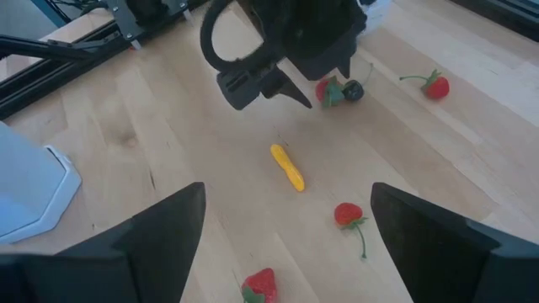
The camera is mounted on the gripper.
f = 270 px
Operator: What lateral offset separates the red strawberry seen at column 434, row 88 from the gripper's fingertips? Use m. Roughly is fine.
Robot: 0.18 m right
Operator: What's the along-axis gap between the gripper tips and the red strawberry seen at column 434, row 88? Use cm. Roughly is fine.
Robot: 22 cm
